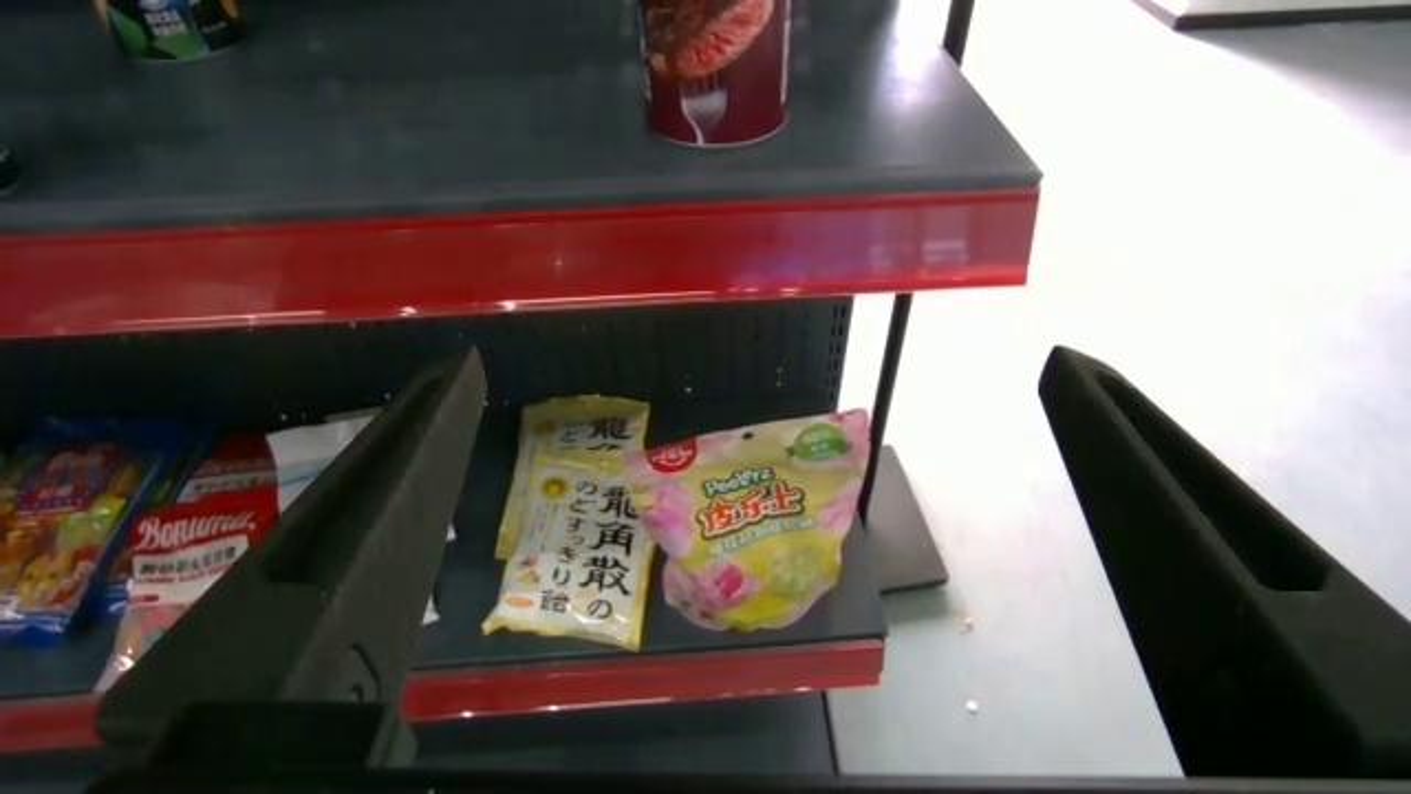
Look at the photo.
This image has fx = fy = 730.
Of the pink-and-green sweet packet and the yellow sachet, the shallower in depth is the pink-and-green sweet packet.
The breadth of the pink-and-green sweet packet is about sixteen centimetres.
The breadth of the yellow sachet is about twelve centimetres.
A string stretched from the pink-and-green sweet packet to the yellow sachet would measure nineteen centimetres.
